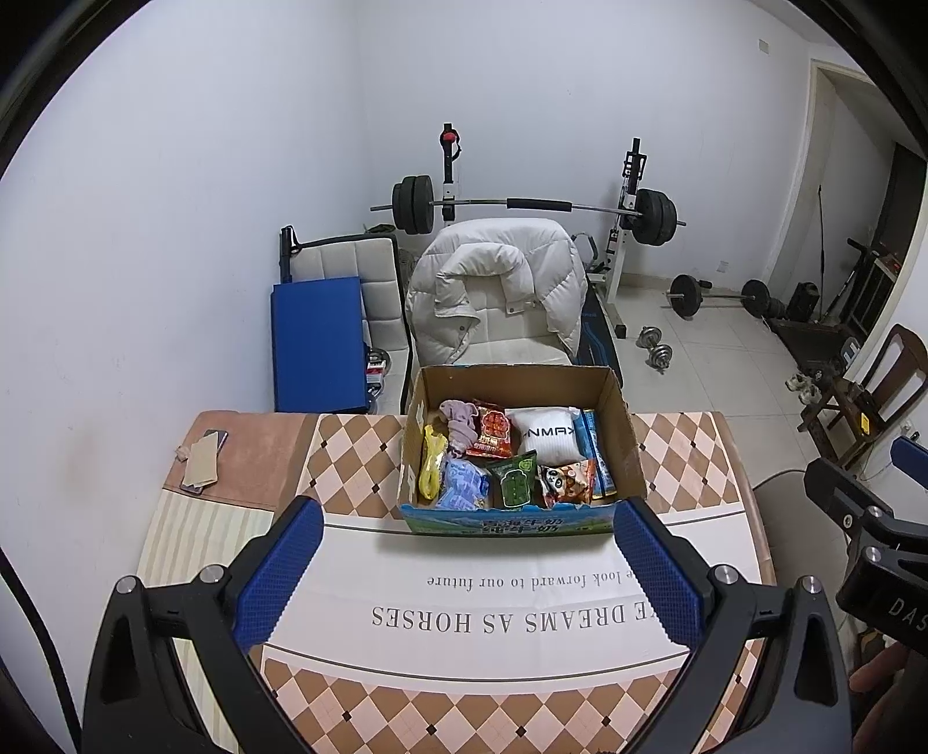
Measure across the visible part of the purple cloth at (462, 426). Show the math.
Physical size ≈ 8.8 cm
Opposite edges: (454, 399), (469, 448)
Size in the image = √((469 − 454)² + (448 − 399)²) = 51 px
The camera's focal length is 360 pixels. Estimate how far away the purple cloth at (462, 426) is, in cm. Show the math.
Distance from the camera = focal length × physical size ÷ size in the image = 360 × 8.8 ÷ 51 = 62.1 cm
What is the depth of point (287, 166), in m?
0.895
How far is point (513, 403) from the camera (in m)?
0.636
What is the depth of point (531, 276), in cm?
106.8
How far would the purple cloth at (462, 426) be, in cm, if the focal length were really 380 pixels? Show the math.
Distance from the camera = focal length × physical size ÷ size in the image = 380 × 8.8 ÷ 51 = 65.6 cm
